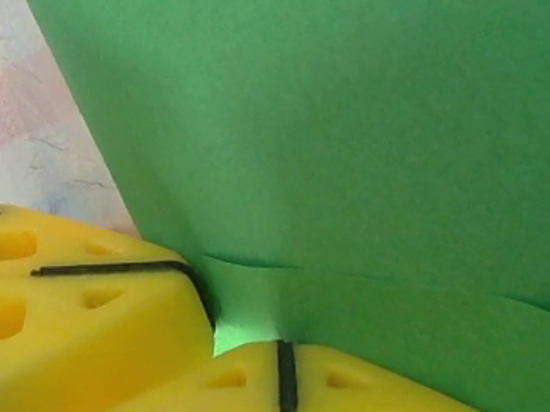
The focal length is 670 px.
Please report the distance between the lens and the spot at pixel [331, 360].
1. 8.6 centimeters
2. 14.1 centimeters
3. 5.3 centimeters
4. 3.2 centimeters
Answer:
1.
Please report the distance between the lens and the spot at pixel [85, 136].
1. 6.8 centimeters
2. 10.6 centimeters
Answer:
2.
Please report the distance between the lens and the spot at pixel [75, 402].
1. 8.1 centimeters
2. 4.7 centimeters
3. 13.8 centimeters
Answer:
1.
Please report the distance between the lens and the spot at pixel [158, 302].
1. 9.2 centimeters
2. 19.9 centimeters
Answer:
1.
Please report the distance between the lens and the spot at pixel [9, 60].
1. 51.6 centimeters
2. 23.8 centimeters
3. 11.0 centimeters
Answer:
3.
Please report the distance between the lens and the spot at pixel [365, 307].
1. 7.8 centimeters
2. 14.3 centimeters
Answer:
1.
